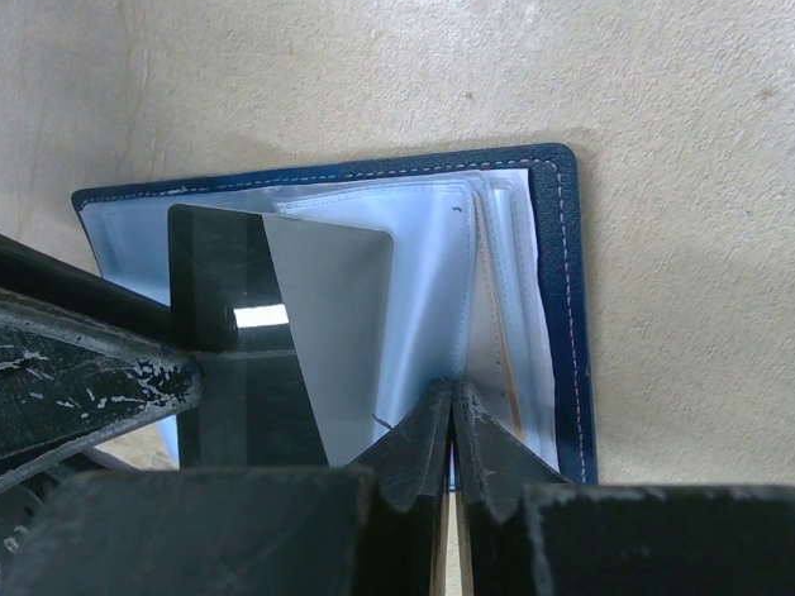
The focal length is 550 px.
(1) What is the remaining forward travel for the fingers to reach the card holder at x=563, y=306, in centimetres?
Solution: 0.7 centimetres
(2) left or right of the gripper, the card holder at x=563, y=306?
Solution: right
